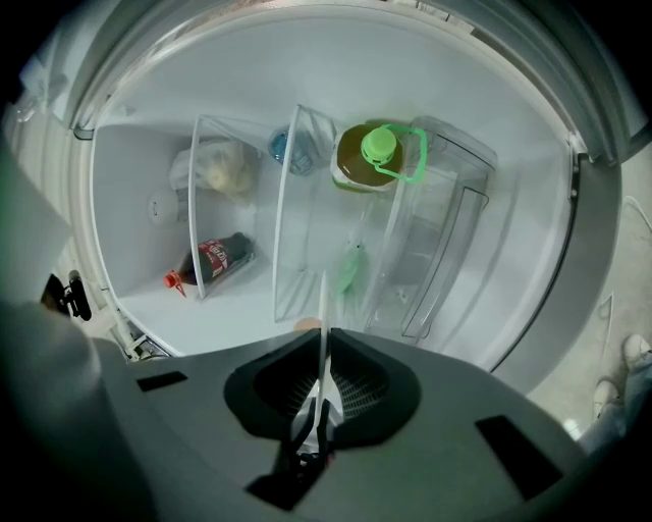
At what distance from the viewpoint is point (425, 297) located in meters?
0.222

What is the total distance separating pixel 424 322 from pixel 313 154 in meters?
0.445

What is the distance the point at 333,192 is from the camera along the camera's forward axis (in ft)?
1.511

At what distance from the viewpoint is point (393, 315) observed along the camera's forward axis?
24.2 centimetres

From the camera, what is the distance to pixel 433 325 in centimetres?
24.4

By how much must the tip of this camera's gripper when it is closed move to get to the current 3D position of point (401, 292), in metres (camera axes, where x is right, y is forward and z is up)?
(0.124, 0.120, 0.000)

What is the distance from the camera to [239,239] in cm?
48.4

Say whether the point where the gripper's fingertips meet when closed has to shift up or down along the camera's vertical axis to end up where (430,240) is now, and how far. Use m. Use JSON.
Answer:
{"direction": "up", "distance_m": 0.079}

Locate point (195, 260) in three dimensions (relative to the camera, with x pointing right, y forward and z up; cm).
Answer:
(-29.0, 27.7, -0.4)

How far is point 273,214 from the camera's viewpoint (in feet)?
1.668

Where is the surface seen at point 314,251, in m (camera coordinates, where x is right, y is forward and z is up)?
(-0.046, 0.537, 0.026)

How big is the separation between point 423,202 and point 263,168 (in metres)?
0.495

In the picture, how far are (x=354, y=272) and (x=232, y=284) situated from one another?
1.133 feet

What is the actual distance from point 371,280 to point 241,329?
27.2 cm

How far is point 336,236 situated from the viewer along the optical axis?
51.0 centimetres

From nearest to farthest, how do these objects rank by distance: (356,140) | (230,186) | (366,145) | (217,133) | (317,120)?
(366,145) → (356,140) → (317,120) → (217,133) → (230,186)

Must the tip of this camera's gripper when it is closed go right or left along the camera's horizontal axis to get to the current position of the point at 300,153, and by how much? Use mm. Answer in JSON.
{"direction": "left", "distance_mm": 49}

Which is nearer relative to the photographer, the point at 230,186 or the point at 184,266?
the point at 184,266

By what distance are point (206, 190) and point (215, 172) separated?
18.8 cm

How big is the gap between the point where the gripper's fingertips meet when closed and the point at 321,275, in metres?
0.441

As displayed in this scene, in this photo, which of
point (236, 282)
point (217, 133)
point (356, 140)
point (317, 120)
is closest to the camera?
point (356, 140)

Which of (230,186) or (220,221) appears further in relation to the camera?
(220,221)

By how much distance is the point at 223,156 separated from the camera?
29.5cm

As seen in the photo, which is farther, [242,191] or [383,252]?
[242,191]

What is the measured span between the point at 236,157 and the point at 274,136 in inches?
5.95

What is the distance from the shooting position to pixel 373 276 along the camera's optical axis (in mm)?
239

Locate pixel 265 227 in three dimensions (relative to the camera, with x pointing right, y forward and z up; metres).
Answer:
(-0.224, 0.528, 0.111)
